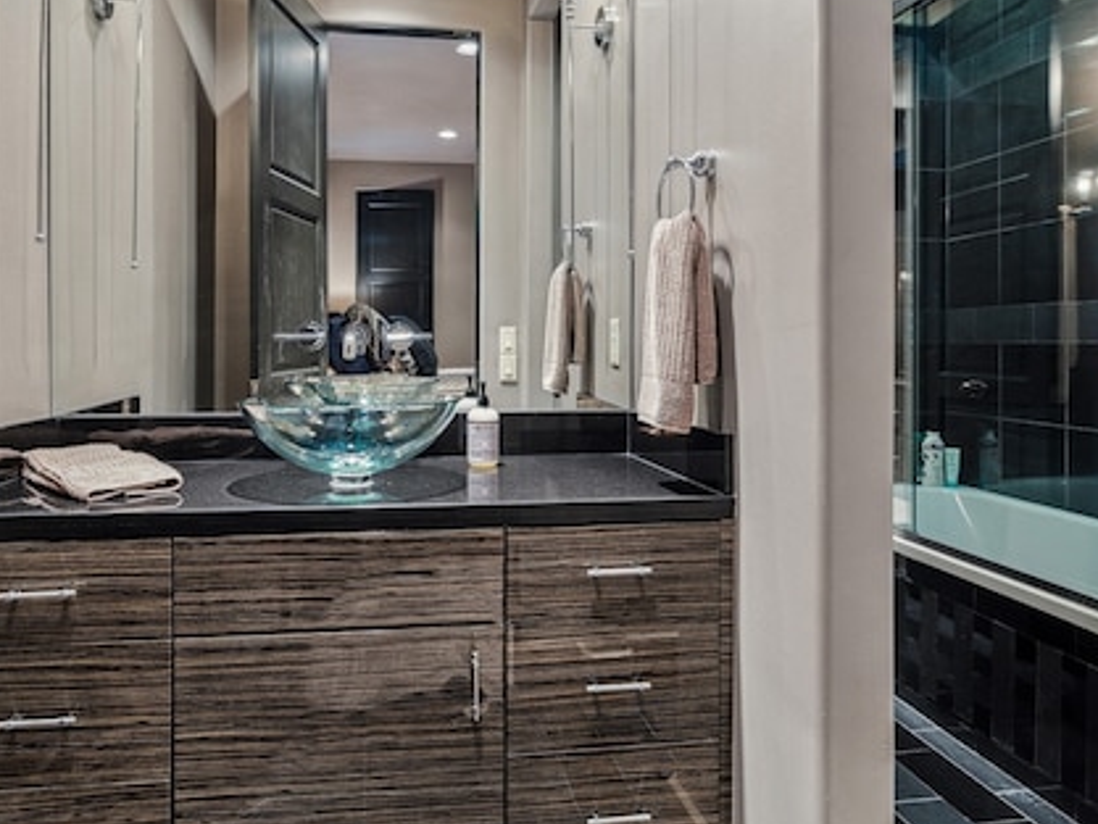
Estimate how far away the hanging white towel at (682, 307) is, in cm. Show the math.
Edges: (688, 209), (674, 434)
Physical size ≈ 39.4 cm
Size in the image = √((688 − 674)² + (434 − 209)²) = 225 px
Focal length ≈ 820 px
Distance from the camera = focal length × physical size / size in the image = 820 × 39.4 / 225 = 143.6 cm
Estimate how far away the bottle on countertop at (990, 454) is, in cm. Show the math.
Edges: (990, 428), (990, 488)
Physical size ≈ 22.3 cm
Size in the image = 488 − 428 = 60 px
Distance from the camera = focal length × physical size / size in the image = 820 × 22.3 / 60 = 304.8 cm
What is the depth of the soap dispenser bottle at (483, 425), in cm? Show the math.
Edges: (482, 388), (481, 471)
Physical size ≈ 18.3 cm
Size in the image = √((482 − 481)² + (471 − 388)²) = 83 px
Distance from the camera = focal length × physical size / size in the image = 820 × 18.3 / 83 = 180.8 cm
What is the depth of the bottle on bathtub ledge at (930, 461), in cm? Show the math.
Edges: (932, 430), (931, 486)
Physical size ≈ 20.9 cm
Size in the image = √((932 − 931)² + (486 − 430)²) = 56 px
Distance from the camera = focal length × physical size / size in the image = 820 × 20.9 / 56 = 306.0 cm
